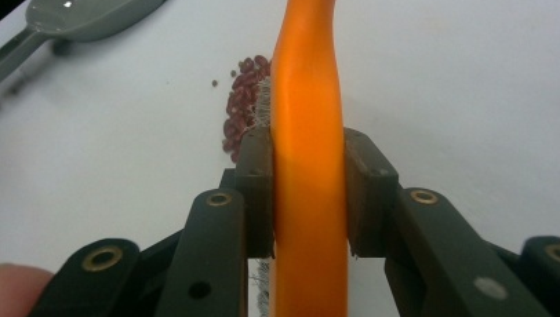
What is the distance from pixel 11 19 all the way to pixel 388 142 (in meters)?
0.555

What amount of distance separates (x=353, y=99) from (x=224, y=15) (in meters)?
0.176

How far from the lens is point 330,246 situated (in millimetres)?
83

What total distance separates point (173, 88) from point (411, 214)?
26.2 centimetres

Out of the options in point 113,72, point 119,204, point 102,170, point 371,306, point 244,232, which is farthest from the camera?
point 113,72

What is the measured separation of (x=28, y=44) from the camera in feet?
1.081

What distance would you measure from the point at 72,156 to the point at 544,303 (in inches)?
13.03

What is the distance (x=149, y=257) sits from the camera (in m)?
0.065

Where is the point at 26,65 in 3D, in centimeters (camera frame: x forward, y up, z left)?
(37.3, 11.7, 31.7)

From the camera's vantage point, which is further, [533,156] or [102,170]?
[102,170]

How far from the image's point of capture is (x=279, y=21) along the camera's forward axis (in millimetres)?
281

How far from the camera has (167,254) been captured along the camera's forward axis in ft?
0.221

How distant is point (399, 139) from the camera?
0.199 meters

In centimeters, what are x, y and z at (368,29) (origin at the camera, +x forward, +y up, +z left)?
(24.7, 10.7, -7.4)

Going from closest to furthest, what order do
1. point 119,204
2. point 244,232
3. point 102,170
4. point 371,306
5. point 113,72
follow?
point 244,232, point 371,306, point 119,204, point 102,170, point 113,72

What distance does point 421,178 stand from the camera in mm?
184

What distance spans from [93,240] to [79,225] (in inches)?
0.86

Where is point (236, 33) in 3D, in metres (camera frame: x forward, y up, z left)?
(0.290, 0.122, 0.042)

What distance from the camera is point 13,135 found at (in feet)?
1.043

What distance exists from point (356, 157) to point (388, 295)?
4.61 inches

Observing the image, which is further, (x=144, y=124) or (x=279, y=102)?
(x=144, y=124)

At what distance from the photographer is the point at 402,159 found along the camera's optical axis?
19.3 cm

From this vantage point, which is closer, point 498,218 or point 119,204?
point 498,218
